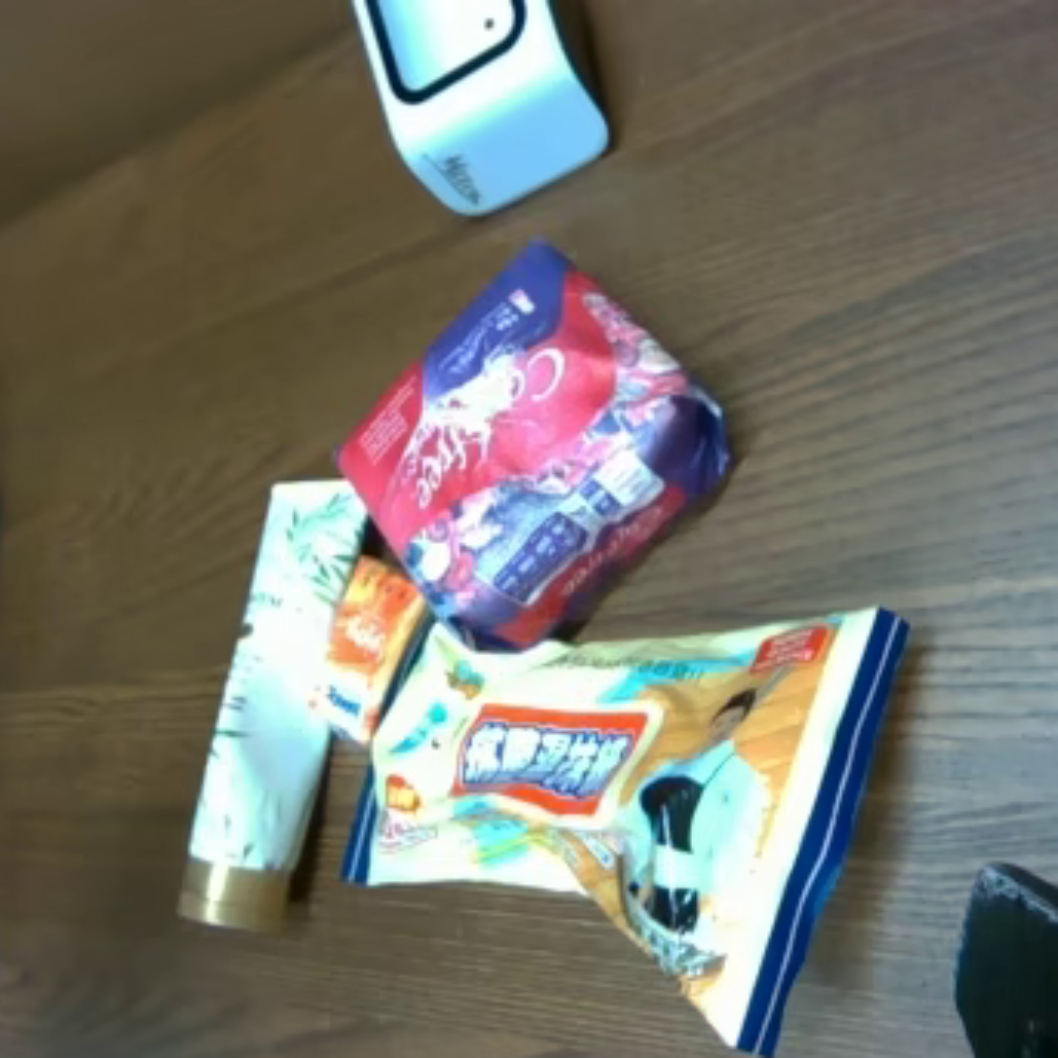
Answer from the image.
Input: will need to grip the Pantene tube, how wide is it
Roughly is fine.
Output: 4 centimetres
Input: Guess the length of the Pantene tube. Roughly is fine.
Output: 21 centimetres
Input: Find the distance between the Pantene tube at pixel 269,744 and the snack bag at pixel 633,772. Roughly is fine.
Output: 19 centimetres
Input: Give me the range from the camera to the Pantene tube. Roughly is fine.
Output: 45 centimetres
